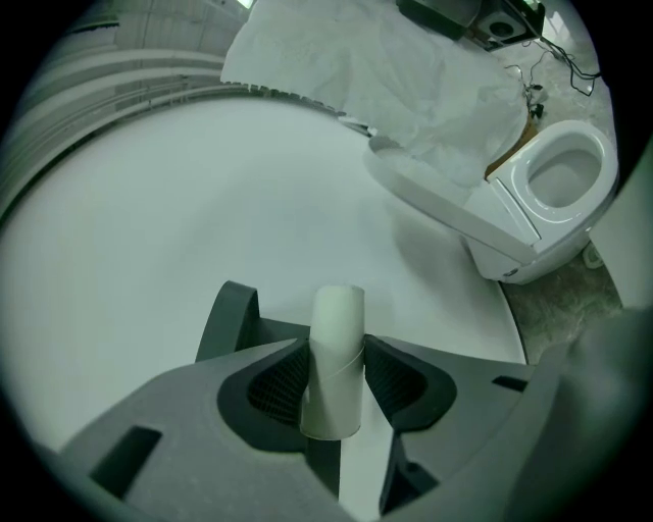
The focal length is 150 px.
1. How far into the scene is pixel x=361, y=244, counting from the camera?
About 0.298m from the camera.
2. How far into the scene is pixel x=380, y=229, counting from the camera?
About 0.343m from the camera.
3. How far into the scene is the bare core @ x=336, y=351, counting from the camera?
About 0.091m from the camera.
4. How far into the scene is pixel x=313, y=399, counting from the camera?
About 0.088m from the camera.
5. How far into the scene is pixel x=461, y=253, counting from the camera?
About 0.457m from the camera.
